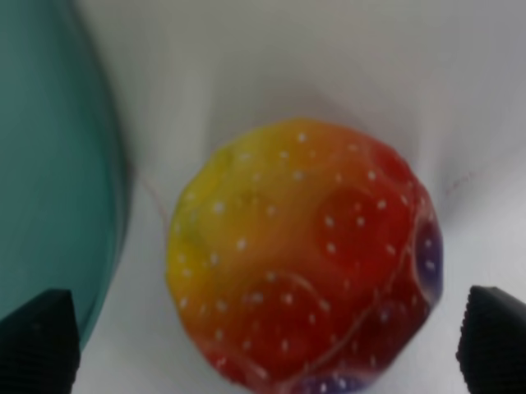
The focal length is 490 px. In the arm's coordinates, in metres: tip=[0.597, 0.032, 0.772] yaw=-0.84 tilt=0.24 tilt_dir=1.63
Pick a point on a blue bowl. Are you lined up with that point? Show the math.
Blue bowl: at (64, 182)
Going straight down, the gripper lands at: (280, 326)
Offset right in the image ≈ -0.083 m
Offset up in the image ≈ 0.023 m
Image right, in the arm's axes = (cos(yaw), sin(yaw)) = (cos(-0.84), sin(-0.84)) = (0.667, -0.745)
Image up, in the arm's axes = (-sin(yaw), cos(yaw)) = (0.745, 0.667)
Move = offset right * image right + offset up * image up = -0.083 * (0.667, -0.745) + 0.023 * (0.745, 0.667) = (-0.038, 0.077) m
New position = tip + move = (0.597, 0.032) + (-0.038, 0.077) = (0.559, 0.109) m
Distance to move = sqrt((-0.038)^2 + 0.077^2) = 0.086 m
Lined up (within 0.02 m)? 0.086 >= 0.02, so no
